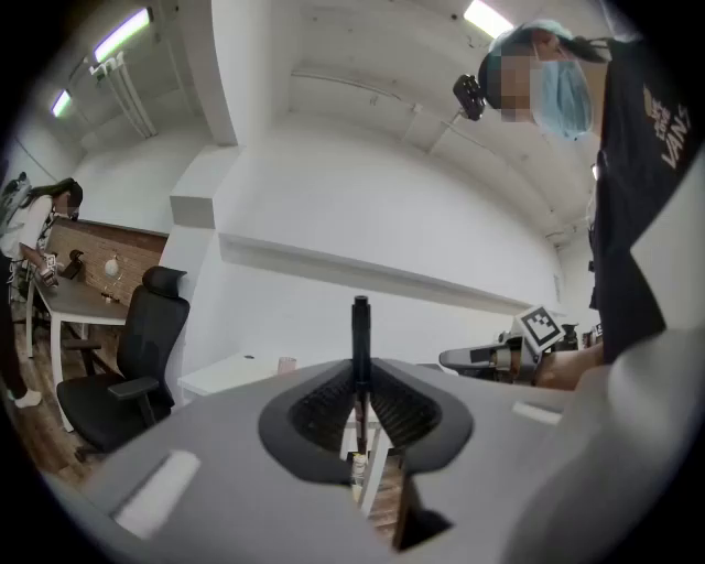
How far from the camera would you say the spot at pixel column 281, row 192 is? Give it in centimetres. Reply in plain English.
Answer:
The scene depth at the spot at pixel column 281, row 192 is 106.8 cm.
How far from the camera would you say the spot at pixel column 377, row 337 is? Give it in centimetres. Reply in plain English.
Answer:
The scene depth at the spot at pixel column 377, row 337 is 114.6 cm.
How far from the camera would you say the spot at pixel column 245, row 344 is? Give it in centimetres. Reply in plain English.
Answer:
The scene depth at the spot at pixel column 245, row 344 is 92.9 cm.
How far from the camera would you say the spot at pixel column 409, row 308 is? Give it in centimetres. Reply in plain English.
Answer:
The scene depth at the spot at pixel column 409, row 308 is 125.9 cm.
How far from the camera would you say the spot at pixel column 421, row 351 is? Give it in centimetres. Reply in plain English.
Answer:
The scene depth at the spot at pixel column 421, row 351 is 119.8 cm.
